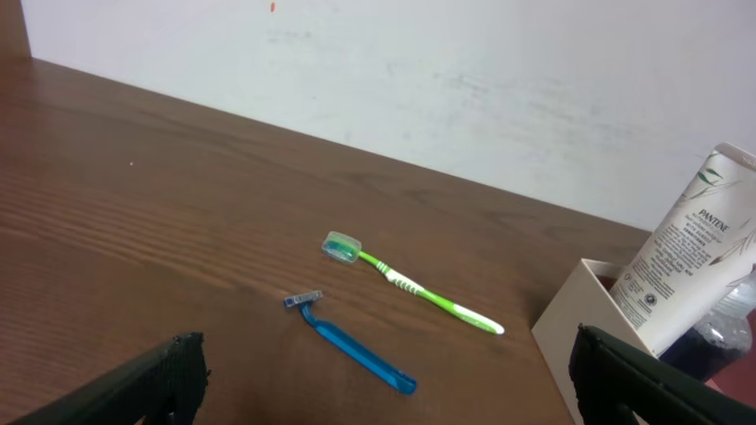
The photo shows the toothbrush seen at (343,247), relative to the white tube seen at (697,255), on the left.
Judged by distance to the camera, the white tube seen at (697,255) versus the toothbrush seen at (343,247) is closer.
